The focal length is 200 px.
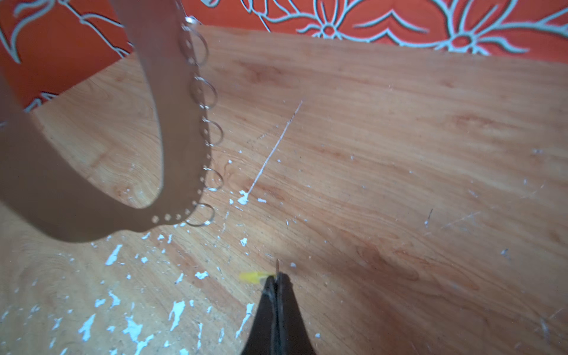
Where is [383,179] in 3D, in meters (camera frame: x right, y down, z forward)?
(0.110, 0.008, 0.204)

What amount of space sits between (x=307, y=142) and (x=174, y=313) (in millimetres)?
208

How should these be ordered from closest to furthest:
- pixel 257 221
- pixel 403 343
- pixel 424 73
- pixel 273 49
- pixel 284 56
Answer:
1. pixel 403 343
2. pixel 257 221
3. pixel 424 73
4. pixel 284 56
5. pixel 273 49

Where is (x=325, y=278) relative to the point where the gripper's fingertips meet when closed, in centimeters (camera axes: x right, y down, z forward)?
(4.1, 3.1, 6.7)

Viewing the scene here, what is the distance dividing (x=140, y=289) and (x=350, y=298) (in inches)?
7.15

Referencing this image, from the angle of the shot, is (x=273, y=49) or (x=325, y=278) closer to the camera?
(x=325, y=278)

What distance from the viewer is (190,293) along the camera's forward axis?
17.1 centimetres

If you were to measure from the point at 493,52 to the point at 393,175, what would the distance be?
306mm

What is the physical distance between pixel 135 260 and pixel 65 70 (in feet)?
1.892

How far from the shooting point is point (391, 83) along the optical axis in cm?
29.3

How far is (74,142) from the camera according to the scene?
1.104 feet

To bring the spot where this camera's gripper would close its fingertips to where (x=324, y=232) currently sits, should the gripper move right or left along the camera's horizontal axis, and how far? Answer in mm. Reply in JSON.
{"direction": "right", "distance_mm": 44}

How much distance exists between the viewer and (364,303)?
0.487 ft

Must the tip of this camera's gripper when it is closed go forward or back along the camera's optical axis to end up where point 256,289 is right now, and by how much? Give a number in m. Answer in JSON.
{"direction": "forward", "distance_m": 0.071}

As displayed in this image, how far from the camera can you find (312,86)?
321 mm

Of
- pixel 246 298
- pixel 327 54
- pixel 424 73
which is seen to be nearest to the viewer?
pixel 246 298

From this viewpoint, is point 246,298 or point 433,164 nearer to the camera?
point 246,298

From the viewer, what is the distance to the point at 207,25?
583 millimetres

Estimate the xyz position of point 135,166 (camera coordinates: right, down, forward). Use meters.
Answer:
(-0.198, -0.006, 0.277)

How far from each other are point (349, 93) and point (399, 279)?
0.234 m

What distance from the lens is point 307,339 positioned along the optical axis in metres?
0.061

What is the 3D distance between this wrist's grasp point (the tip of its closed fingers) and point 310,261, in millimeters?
85

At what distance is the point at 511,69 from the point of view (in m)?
0.269

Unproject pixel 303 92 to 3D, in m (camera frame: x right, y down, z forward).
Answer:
(0.042, -0.118, 0.315)

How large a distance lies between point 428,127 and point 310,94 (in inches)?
6.29

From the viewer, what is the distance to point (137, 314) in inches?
6.62
